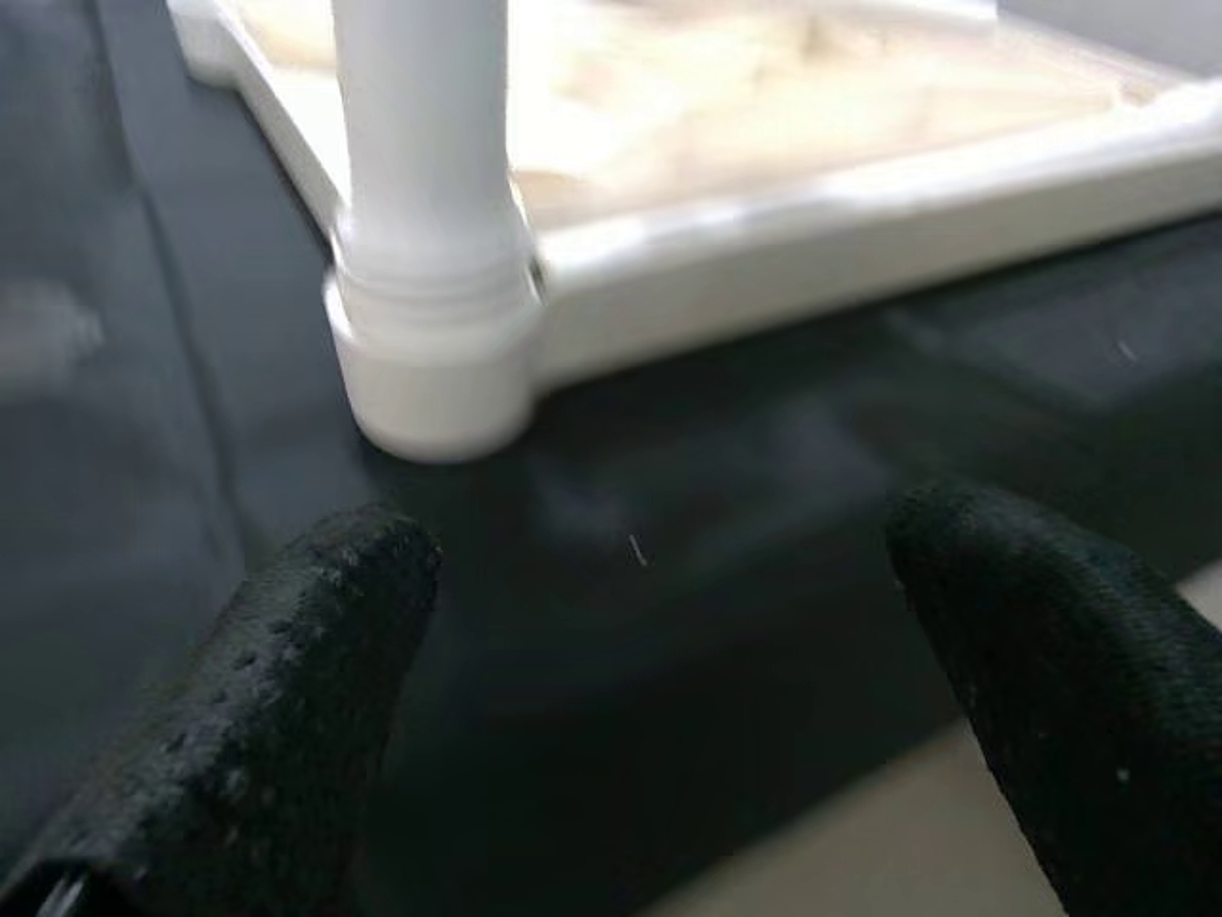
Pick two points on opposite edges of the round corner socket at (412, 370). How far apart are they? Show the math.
True size: about 4.9 cm
Edge pixels: (342, 367), (533, 377)
Apparent size = sqrt((533 - 342)^2 + (377 - 367)^2) = 191 px
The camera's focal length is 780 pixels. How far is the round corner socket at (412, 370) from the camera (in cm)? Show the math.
Distance = focal length * true size / apparent size = 780 * 4.9 / 191 = 20.0 cm
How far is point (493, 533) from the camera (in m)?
0.193
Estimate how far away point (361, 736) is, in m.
0.076
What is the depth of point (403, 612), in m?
0.090
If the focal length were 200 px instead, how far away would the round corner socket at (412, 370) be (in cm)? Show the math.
Distance = focal length * true size / apparent size = 200 * 4.9 / 191 = 5.1 cm
